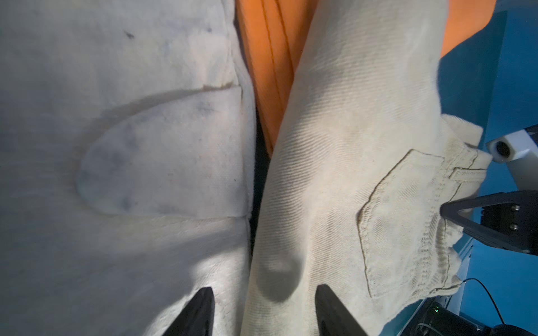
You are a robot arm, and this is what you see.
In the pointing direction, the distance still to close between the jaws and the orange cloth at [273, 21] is 5.3 centimeters.
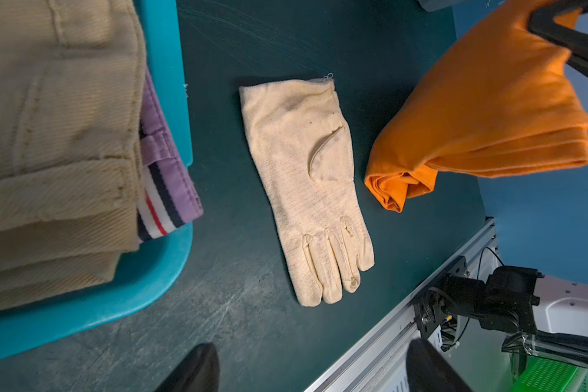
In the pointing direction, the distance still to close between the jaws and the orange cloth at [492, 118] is 18.8 centimeters.
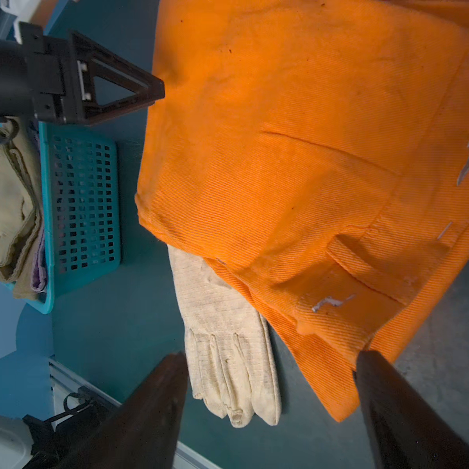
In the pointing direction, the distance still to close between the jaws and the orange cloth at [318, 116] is 14.3 centimeters.
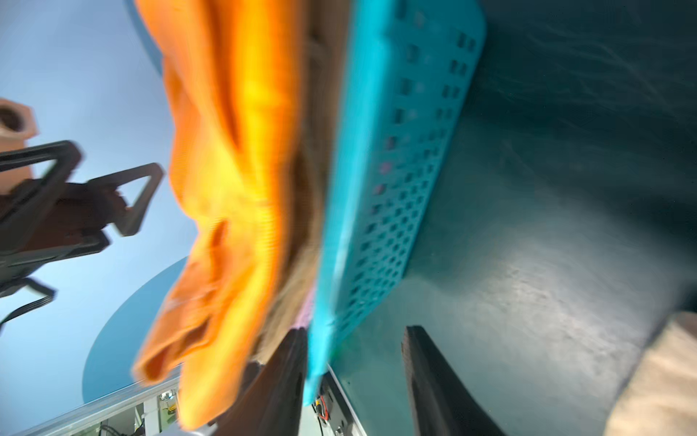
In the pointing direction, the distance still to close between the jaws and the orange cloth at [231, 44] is 2.1 centimeters.
